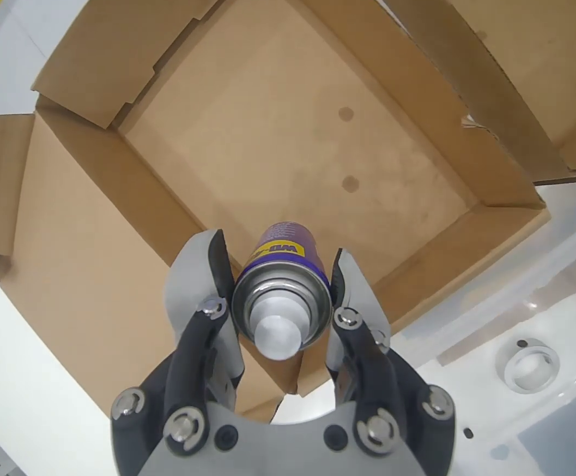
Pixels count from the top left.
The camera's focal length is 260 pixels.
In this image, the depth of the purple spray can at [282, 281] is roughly 0.11 metres.
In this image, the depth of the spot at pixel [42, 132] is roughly 0.20 metres.
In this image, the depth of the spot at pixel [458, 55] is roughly 0.16 metres.
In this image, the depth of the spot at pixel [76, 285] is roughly 0.25 metres.
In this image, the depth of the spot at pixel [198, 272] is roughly 0.11 metres.
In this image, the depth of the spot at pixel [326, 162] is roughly 0.23 metres.
